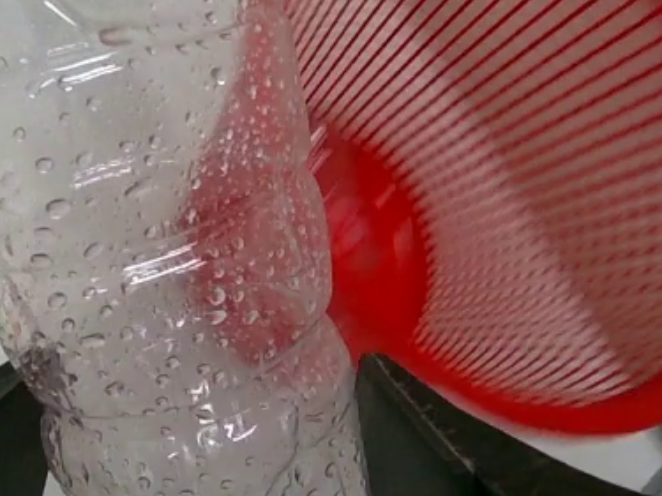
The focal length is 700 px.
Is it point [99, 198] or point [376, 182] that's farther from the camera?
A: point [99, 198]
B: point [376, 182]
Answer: B: point [376, 182]
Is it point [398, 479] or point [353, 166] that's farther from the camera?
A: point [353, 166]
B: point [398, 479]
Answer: A: point [353, 166]
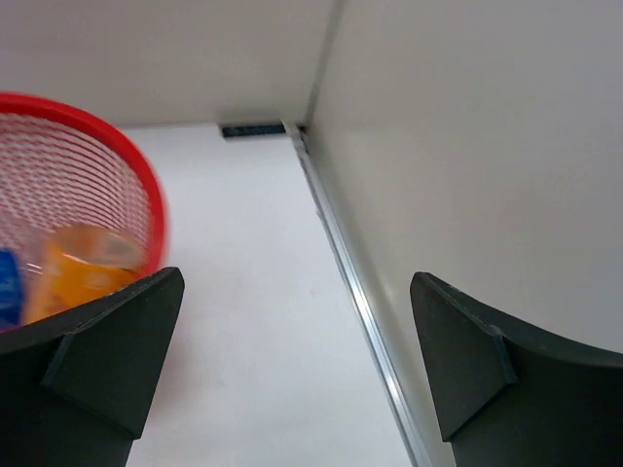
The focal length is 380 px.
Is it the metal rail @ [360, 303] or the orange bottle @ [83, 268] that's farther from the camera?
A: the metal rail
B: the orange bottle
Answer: A: the metal rail
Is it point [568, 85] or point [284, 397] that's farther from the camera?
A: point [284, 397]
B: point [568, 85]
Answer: A: point [284, 397]
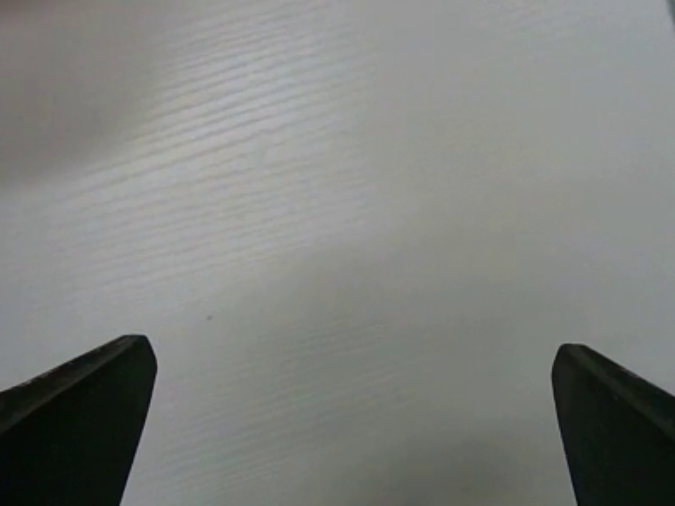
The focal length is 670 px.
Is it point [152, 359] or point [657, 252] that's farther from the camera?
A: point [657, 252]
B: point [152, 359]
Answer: A: point [657, 252]
